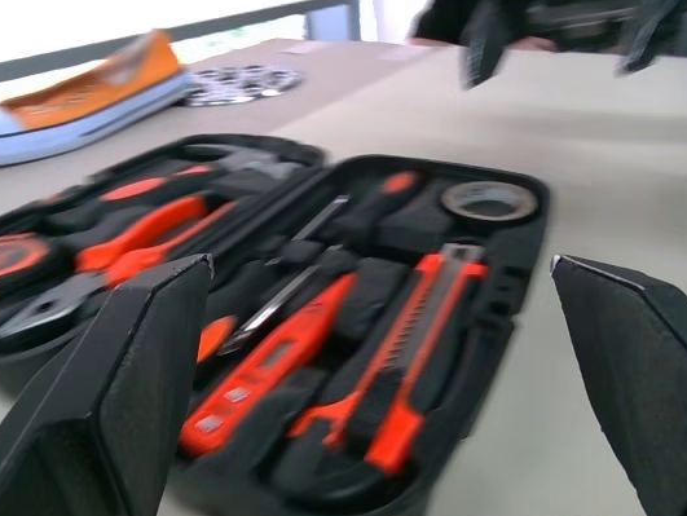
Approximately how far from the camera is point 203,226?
274 millimetres

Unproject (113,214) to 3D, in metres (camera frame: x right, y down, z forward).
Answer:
(-0.136, -0.026, 0.302)

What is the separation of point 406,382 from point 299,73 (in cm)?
62.2

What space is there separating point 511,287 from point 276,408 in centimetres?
10.7

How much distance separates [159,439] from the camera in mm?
74

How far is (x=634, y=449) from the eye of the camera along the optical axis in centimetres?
7.6

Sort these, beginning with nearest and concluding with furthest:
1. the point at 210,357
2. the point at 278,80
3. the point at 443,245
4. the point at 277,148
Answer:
the point at 210,357, the point at 443,245, the point at 277,148, the point at 278,80

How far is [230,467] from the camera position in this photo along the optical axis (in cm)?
15.6

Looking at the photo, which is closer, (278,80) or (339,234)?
(339,234)

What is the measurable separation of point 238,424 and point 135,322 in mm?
110

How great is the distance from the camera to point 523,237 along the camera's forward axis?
0.838ft

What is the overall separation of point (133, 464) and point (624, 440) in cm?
7.1

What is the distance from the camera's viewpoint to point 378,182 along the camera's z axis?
340mm

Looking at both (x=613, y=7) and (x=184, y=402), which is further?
(x=613, y=7)

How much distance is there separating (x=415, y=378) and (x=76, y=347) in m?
0.14

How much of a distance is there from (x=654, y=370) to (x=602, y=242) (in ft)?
0.78

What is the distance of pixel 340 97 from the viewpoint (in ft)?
1.95

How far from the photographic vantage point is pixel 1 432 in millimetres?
58

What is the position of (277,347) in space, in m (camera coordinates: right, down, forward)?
(-0.026, 0.035, 0.204)

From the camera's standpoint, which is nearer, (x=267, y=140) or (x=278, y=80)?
(x=267, y=140)

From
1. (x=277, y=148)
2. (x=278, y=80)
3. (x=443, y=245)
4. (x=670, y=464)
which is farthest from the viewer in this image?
(x=278, y=80)

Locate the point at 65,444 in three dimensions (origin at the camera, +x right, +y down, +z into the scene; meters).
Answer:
(-0.032, 0.021, 0.059)

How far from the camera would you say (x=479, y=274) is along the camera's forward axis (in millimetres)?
235
